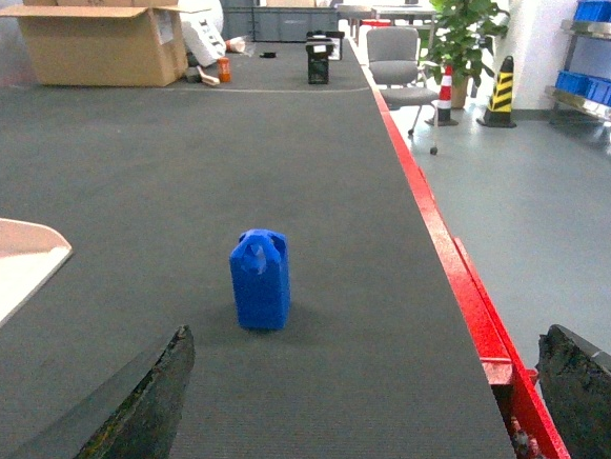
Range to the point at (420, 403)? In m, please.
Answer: 0.332 m
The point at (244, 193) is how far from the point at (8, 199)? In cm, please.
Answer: 37.9 cm
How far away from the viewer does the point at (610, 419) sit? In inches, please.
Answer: 2.9 in
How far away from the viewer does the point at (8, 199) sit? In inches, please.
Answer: 27.6 in
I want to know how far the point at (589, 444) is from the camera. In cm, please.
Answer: 8.0 cm
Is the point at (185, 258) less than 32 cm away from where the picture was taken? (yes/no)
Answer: No
